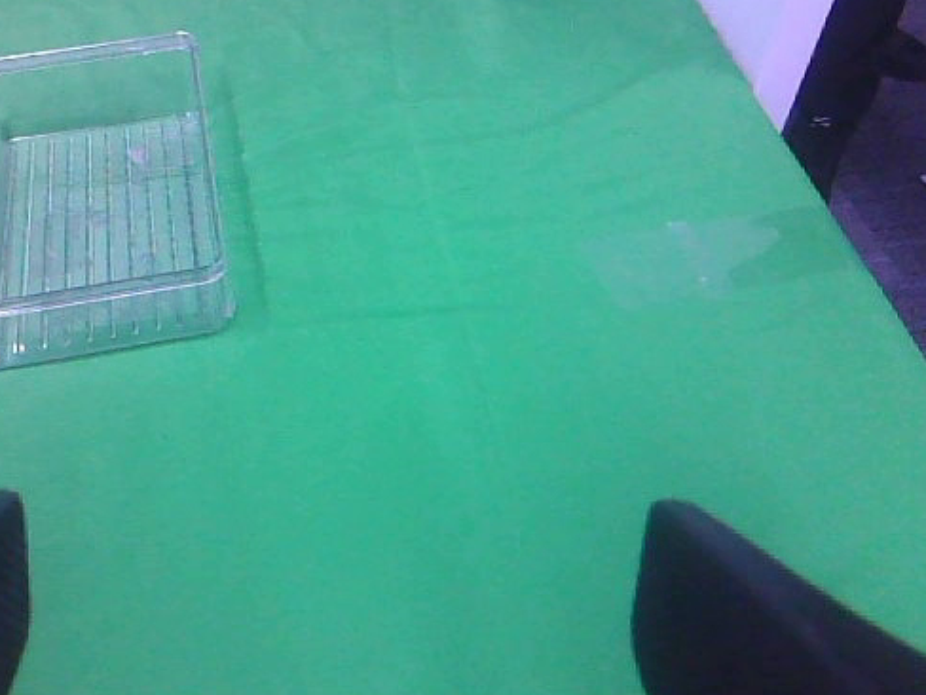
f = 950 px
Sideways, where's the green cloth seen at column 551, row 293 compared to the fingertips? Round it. It's 11 cm to the right.
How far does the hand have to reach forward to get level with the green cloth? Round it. 32 cm from the fingertips.
